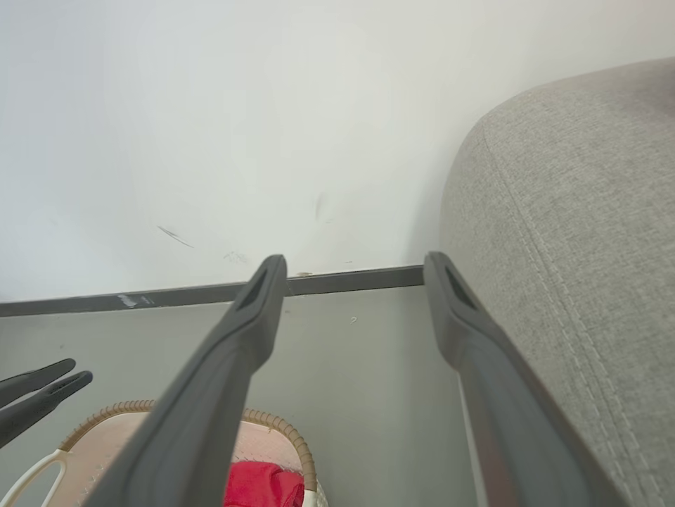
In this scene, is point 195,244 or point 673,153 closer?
point 673,153

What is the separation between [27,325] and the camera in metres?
0.748

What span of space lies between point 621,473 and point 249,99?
40.8cm

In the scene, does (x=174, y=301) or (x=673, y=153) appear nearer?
(x=673, y=153)

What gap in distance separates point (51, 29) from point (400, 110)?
0.372m

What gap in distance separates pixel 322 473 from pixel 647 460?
1.268 ft

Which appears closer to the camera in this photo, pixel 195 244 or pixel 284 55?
pixel 284 55

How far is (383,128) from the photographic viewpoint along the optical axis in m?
0.391

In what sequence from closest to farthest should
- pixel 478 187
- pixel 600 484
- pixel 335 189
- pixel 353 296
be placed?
pixel 600 484, pixel 478 187, pixel 335 189, pixel 353 296

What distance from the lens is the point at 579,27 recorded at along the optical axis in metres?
0.302

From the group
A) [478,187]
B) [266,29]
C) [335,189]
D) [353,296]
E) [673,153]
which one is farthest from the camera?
[353,296]

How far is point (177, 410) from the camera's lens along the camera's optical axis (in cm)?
6.3

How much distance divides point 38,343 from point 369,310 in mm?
685

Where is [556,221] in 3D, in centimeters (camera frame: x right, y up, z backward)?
(10.7, 1.6, -17.2)

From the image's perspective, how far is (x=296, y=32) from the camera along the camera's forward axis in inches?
12.97

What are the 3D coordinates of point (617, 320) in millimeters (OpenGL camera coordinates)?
(104, -25, -131)

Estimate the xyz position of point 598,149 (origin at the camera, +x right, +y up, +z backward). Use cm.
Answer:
(13.7, 5.5, -18.4)

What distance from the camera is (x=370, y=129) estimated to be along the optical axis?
1.290ft

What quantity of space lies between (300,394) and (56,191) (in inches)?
18.33

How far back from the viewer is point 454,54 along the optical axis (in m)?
0.330

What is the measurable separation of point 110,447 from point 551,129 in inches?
20.01

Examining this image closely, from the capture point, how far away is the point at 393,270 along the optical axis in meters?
0.556

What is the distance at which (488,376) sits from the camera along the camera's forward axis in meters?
0.068
